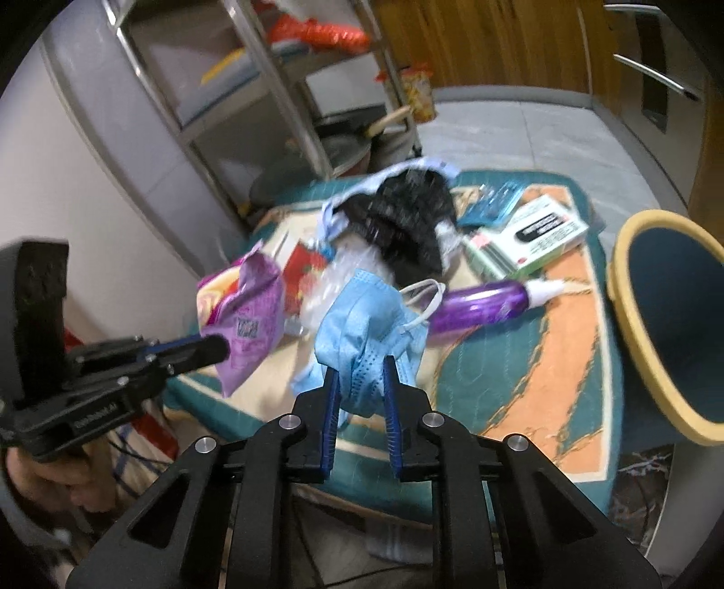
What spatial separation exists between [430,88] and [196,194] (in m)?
1.13

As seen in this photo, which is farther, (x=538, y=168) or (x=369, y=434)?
(x=538, y=168)

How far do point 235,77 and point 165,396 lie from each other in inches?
20.75

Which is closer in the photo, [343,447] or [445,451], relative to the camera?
[445,451]

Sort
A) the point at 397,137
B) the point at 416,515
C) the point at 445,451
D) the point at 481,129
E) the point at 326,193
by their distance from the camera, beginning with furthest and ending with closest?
the point at 481,129, the point at 397,137, the point at 326,193, the point at 416,515, the point at 445,451

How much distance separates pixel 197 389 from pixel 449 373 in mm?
277

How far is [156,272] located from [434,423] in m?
0.67

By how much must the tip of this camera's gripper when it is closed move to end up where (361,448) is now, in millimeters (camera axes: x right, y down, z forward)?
(-2, 75, 58)

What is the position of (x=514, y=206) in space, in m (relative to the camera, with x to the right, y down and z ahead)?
(0.163, -0.099, 0.256)

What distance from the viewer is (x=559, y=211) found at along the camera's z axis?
0.753ft

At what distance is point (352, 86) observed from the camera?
1.03 m

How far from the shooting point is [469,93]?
114.5 centimetres

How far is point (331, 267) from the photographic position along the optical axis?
262 millimetres

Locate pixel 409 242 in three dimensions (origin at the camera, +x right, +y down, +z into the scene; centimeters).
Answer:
(4.0, -4.7, 22.7)

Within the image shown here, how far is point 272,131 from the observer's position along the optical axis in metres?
0.76

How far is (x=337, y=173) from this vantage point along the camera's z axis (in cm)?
51.6

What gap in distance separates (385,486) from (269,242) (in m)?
0.37

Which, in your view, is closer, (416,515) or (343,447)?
(416,515)

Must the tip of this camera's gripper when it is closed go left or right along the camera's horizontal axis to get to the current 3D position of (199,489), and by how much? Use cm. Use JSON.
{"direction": "left", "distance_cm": 4.1}

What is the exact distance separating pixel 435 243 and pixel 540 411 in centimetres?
15.6

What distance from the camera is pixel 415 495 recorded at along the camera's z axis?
0.15 m

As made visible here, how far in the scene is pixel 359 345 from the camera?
11.7 cm

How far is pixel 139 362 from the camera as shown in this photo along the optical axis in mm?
116

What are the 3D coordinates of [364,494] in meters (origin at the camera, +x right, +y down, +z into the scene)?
(0.002, 0.144, 0.168)

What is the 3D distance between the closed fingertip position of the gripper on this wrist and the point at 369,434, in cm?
9.1

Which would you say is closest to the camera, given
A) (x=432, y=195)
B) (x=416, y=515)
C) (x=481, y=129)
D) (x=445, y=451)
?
(x=445, y=451)

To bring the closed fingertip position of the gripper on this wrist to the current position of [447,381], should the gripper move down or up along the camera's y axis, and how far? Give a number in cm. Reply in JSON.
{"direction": "down", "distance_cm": 2.7}
